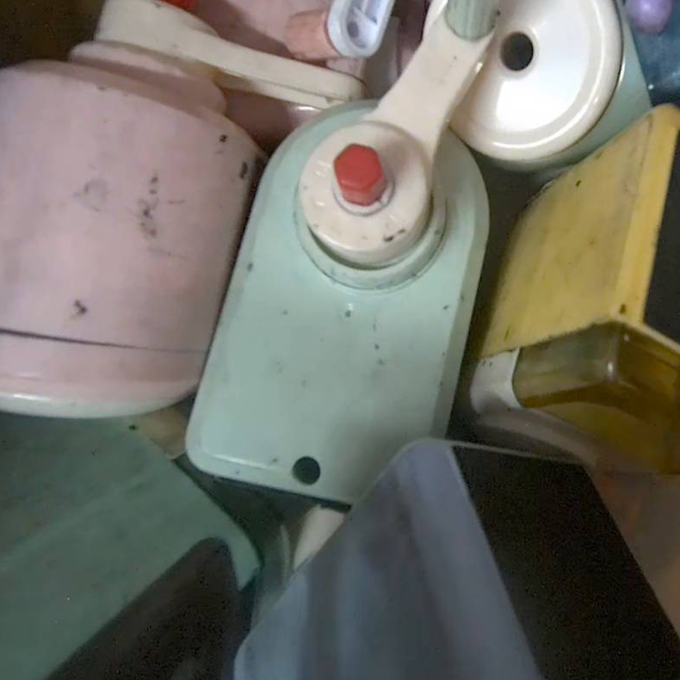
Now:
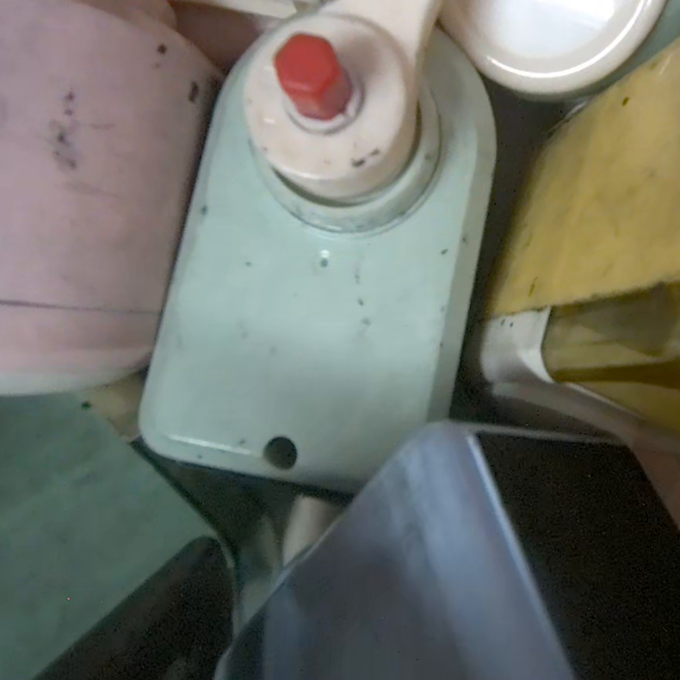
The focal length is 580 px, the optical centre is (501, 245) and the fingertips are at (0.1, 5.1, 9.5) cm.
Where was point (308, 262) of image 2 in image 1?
[335, 313]
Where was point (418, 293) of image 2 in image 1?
[424, 340]
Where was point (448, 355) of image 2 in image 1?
[446, 392]
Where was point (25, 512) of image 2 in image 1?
[89, 513]
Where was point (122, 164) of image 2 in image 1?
[189, 232]
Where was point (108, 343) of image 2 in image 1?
[168, 376]
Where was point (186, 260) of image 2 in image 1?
[232, 308]
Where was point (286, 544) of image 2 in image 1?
[299, 547]
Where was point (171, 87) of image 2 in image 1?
[228, 168]
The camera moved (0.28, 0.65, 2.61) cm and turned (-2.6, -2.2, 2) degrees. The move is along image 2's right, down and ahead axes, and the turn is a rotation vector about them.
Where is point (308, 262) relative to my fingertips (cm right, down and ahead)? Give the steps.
Match in image 1: (335, 313)
Lens distortion: small
Corrected for the turn = (335, 313) rotated by (2.6, 2.2, -2) degrees = (361, 291)
Disparity in x = 361 - 308 = 53 px
Pixels from centre = 361 - 501 = -140 px
Depth = (focal length · move right - pixels from centre · move ahead) / disparity = (580 · 0.28 - (-140) · 2.61) / 53 = (162.4 - (-365.4)) / 53 = 527.8 / 53 = 10.0 cm
Right of the camera = (x - centre x) · depth / focal length = (308 - 501) · 10.0 / 580 = -3.3 cm
Down from the camera = (y - centre y) · depth / focal length = (262 - 245) · 10.0 / 580 = 0.3 cm
Offset = (right, down, depth) - fingertips = (-3.3, 0.3, 10.0) - (0.1, 5.1, 9.5) = (-3.4, -4.8, 0.5) cm
Between the fingers? no
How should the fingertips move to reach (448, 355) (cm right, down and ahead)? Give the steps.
Match in image 1: (446, 392)
Lens distortion: small, but non-square pixels can throw off triangulation
Depth ≈ 10.6 cm
Right of the camera = (x - centre x) · depth / focal length = (448 - 501) · 10.6 / 580 = -1.0 cm
Down from the camera = (y - centre y) · depth / focal length = (355 - 245) · 10.6 / 580 = 2.0 cm
Offset = (right, down, depth) - fingertips = (-1.0, 2.0, 10.6) - (0.1, 5.1, 9.5) = (-1.1, -3.1, 1.1) cm
Between the fingers? no
